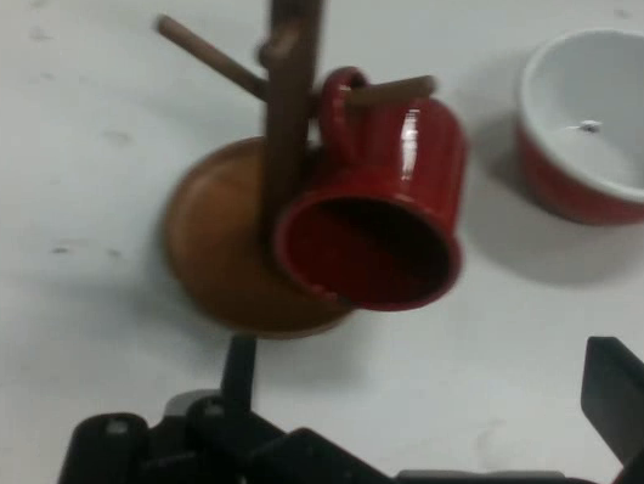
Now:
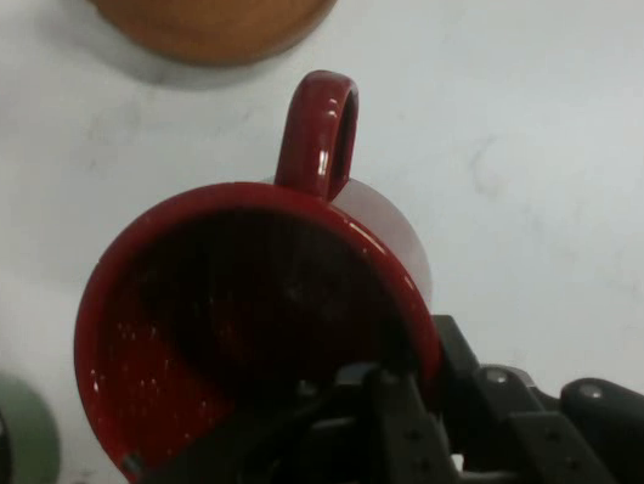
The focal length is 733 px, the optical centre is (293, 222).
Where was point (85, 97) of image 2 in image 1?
[158, 354]
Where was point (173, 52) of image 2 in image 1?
[236, 323]
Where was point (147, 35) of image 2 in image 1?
[217, 307]
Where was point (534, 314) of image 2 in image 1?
out of view
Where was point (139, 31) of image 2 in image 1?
[210, 303]
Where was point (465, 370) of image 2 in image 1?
on the gripper
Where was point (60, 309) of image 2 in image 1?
out of view
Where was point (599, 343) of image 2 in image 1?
out of view
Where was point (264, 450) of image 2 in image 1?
out of view
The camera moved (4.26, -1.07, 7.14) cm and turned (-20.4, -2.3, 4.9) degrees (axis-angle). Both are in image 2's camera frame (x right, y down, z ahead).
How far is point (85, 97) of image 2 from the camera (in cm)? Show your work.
In image 1: (158, 354)
Lens distortion: small
Corrected for the turn = (158, 354) rotated by (20.4, 2.3, -4.9) degrees = (189, 100)
Disparity in x = 189 - 85 = 104 px
Pixels from centre = 189 - 293 = -104 px
Depth = (focal length · move right - pixels from centre · move ahead) / disparity = (733 · 4.26 - (-104) · 7.14) / 104 = (3122.58 - (-742.56)) / 104 = 3865.14 / 104 = 37.2 cm
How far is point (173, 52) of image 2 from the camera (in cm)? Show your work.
In image 1: (236, 323)
Lens distortion: small
Corrected for the turn = (236, 323) rotated by (20.4, 2.3, -4.9) degrees = (263, 62)
Disparity in x = 263 - 173 = 90 px
Pixels from centre = 263 - 293 = -30 px
Depth = (focal length · move right - pixels from centre · move ahead) / disparity = (733 · 4.26 - (-30) · 7.14) / 90 = (3122.58 - (-214.2)) / 90 = 3336.78 / 90 = 37.1 cm
